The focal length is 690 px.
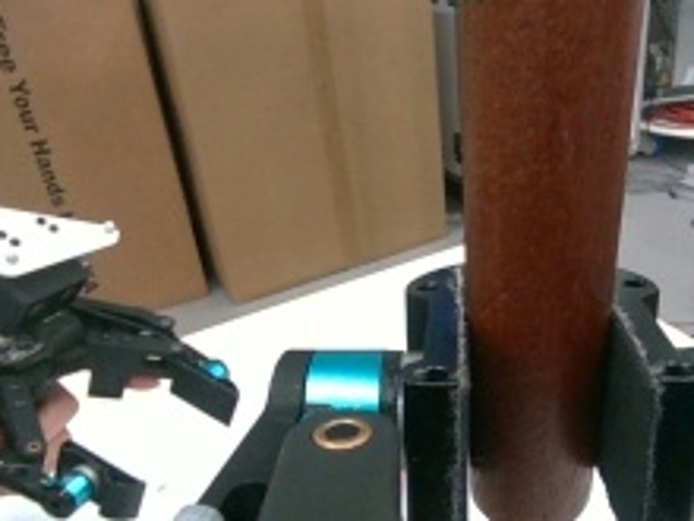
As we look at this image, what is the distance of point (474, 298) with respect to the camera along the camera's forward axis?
0.293 ft

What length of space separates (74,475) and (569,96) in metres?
0.299

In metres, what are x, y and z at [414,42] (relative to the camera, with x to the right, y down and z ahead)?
(0.206, -0.638, 2.044)

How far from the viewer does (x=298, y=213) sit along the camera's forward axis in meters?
2.066

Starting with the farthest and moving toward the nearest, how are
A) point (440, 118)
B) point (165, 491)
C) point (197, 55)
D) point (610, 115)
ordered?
point (440, 118) → point (197, 55) → point (165, 491) → point (610, 115)

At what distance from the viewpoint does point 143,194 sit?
1971 mm

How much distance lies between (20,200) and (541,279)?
1.959 m

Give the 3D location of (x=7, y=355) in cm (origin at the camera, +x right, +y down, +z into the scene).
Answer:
(-15.7, 4.5, 34.7)

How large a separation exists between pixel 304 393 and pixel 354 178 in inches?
80.45

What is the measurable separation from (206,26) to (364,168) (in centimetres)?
58.5

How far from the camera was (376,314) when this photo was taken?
26.45 inches

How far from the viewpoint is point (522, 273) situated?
8.3cm

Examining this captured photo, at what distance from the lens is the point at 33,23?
1.745 m

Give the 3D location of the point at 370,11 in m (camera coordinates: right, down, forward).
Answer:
(0.074, -0.692, 1.957)

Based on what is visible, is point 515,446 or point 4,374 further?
point 4,374

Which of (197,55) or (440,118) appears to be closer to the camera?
(197,55)

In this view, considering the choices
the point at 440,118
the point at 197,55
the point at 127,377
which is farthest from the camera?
the point at 440,118

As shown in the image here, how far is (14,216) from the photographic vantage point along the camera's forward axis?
0.348 meters

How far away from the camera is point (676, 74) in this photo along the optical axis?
2958 mm

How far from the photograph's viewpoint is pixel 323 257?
215.3 cm

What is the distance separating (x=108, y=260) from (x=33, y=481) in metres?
1.758

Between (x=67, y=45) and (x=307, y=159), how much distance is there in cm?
64.0
